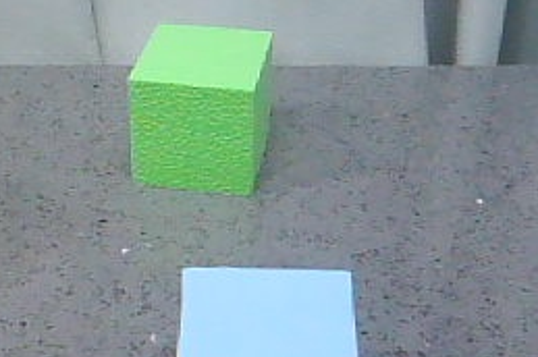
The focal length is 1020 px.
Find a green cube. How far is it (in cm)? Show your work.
Location: (202, 86)
Edge pixels: (191, 189), (206, 28)
Size in the image = √((206 - 191)² + (189 - 28)²) = 162 px
Real size ≈ 8.1 cm
Distance from the camera = focal length × real size / size in the image = 1020 × 8.1 / 162 = 51.0 cm
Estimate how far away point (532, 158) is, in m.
0.52
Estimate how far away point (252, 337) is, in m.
0.33
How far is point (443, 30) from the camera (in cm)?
61.4
